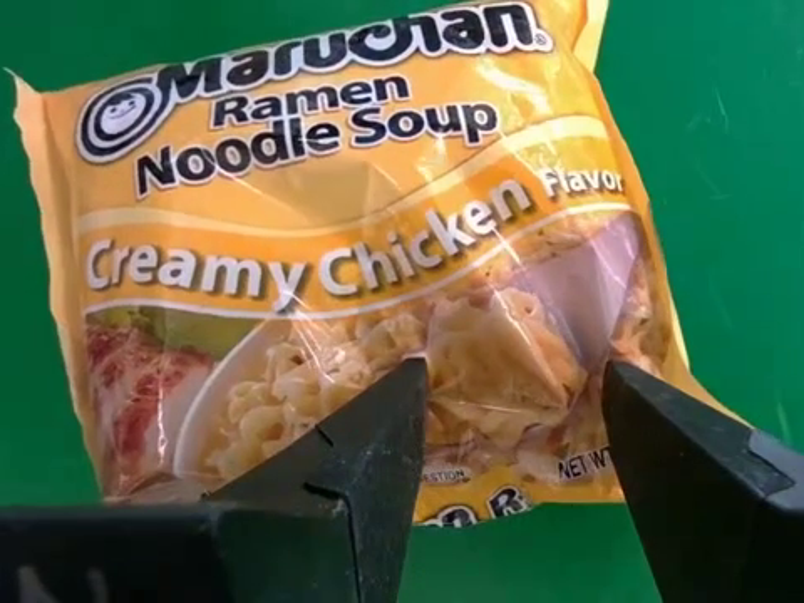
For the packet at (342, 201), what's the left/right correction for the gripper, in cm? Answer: 3.5 cm left.
